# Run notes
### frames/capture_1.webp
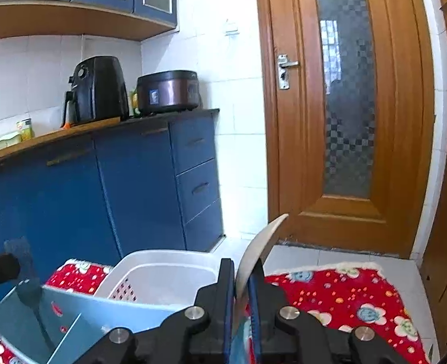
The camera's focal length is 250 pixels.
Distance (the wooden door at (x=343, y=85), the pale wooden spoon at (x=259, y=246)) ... 45.9 inches
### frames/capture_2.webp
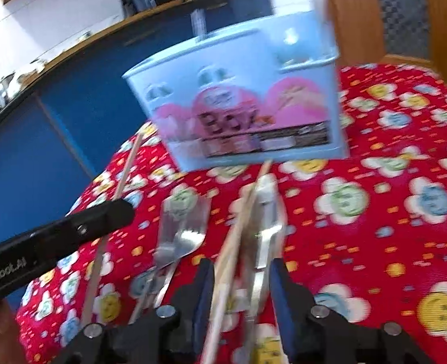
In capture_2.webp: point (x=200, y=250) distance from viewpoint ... 7.7 inches
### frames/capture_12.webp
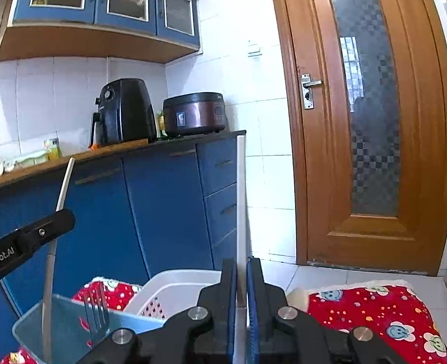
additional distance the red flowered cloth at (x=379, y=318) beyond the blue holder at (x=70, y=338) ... 2.8 inches
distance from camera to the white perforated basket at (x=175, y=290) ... 11.1 inches
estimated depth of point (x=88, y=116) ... 42.5 inches
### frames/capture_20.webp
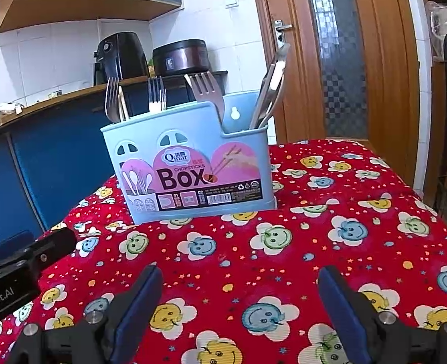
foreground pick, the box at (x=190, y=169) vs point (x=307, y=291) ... point (x=307, y=291)
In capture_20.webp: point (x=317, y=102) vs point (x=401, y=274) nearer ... point (x=401, y=274)
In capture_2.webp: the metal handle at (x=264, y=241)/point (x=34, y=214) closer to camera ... the metal handle at (x=264, y=241)
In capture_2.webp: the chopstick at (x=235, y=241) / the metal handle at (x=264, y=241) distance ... 0.9 inches
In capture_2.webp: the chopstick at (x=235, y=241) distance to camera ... 6.9 inches
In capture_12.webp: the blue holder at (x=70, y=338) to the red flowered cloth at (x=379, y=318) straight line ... 13.5 inches
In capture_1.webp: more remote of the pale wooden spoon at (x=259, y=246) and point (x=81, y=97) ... point (x=81, y=97)
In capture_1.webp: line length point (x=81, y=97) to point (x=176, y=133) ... 17.5 inches
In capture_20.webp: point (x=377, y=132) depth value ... 46.2 inches
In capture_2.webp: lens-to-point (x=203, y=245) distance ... 7.8 inches
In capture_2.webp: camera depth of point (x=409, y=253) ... 4.8 inches
